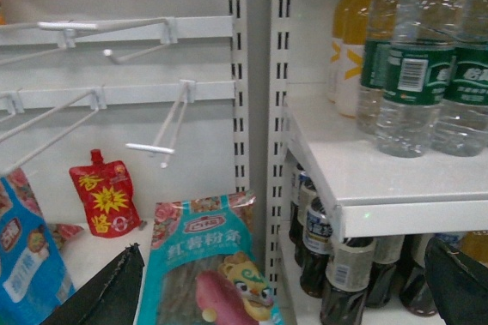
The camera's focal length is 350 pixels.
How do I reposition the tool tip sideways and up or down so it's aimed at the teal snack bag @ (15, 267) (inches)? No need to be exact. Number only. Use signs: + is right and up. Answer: [-11, -8]
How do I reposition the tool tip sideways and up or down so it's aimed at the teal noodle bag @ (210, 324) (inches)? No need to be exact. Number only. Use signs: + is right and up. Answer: [-2, -12]
